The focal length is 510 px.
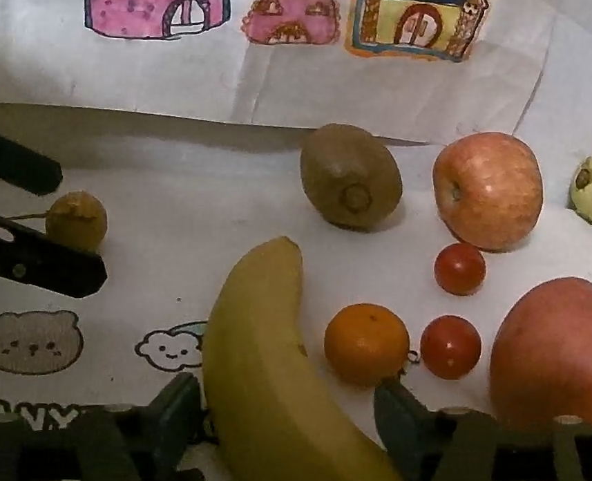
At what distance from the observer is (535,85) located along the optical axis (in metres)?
0.307

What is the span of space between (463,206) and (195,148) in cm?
15.2

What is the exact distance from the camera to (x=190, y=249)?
0.236m

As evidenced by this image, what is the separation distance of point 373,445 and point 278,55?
201 millimetres

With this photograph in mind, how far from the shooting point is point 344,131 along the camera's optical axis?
10.72 inches

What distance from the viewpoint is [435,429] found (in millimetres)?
97

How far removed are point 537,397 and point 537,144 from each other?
0.235 meters

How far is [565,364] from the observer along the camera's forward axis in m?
0.153

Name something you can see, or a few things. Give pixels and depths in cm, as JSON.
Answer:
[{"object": "kiwi", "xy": [349, 184], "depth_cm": 25.3}, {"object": "yellow banana", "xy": [274, 376], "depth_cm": 14.3}]

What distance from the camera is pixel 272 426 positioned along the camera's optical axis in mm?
133

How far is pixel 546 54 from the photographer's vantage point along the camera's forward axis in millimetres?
295

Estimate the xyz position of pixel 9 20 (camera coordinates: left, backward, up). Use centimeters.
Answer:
(14.4, -21.6, 11.3)

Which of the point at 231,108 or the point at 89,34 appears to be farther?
the point at 231,108

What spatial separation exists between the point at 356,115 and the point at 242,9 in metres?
0.090

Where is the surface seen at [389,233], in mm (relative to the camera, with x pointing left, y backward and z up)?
(-51, -280, 4)

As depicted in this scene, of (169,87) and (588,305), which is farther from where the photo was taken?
(169,87)

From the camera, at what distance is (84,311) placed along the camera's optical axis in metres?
0.191

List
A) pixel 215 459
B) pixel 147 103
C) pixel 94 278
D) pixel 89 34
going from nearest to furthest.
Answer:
pixel 215 459, pixel 94 278, pixel 89 34, pixel 147 103
